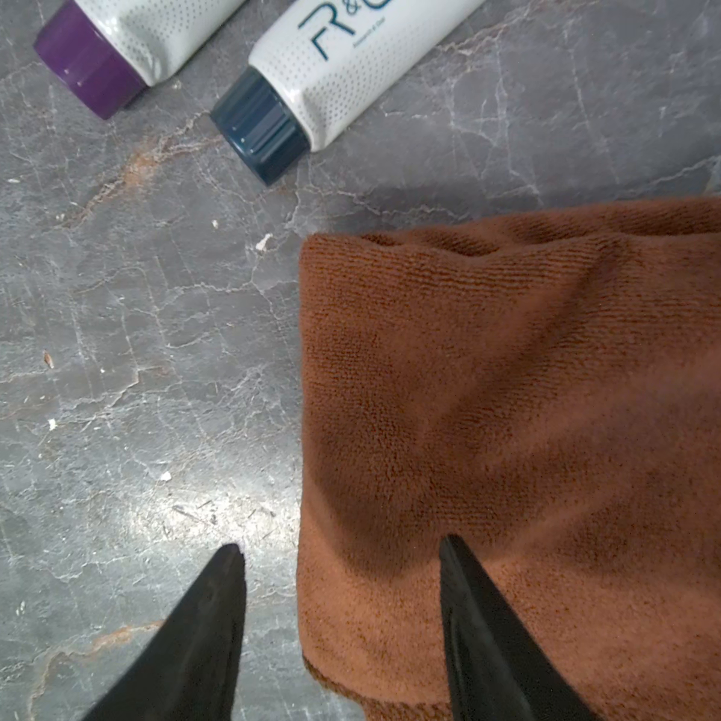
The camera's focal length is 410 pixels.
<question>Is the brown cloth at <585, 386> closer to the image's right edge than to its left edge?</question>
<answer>yes</answer>
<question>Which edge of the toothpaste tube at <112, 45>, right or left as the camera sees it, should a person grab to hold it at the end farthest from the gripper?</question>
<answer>left</answer>
